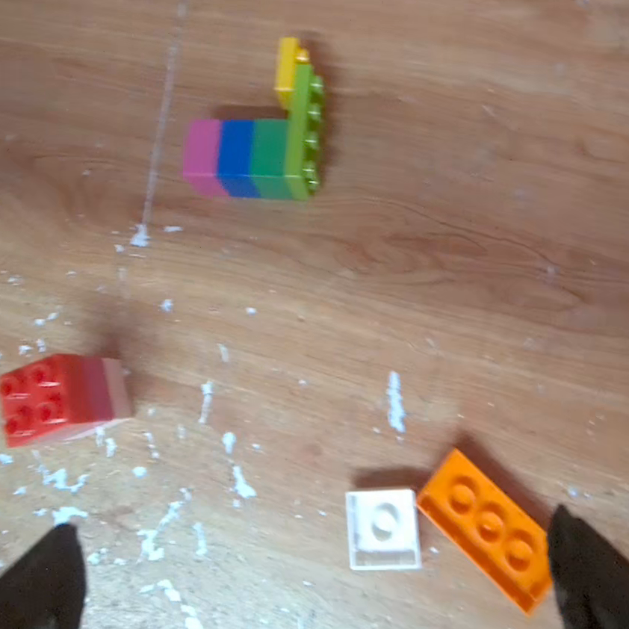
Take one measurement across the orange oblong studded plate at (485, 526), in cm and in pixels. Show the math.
Real span ~ 3.2 cm
Opposite edges: (467, 556), (518, 505)
Apparent span = sqrt((518 - 467)**2 + (556 - 505)**2) = 72 px
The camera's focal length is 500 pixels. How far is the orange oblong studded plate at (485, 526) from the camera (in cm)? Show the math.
Depth = focal length * real span / apparent span = 500 * 3.2 / 72 = 22.2 cm
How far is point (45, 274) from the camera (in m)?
0.310
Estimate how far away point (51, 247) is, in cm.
31.3
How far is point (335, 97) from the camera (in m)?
0.308
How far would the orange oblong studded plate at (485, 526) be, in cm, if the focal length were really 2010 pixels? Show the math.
Depth = focal length * real span / apparent span = 2010 * 3.2 / 72 = 89.3 cm
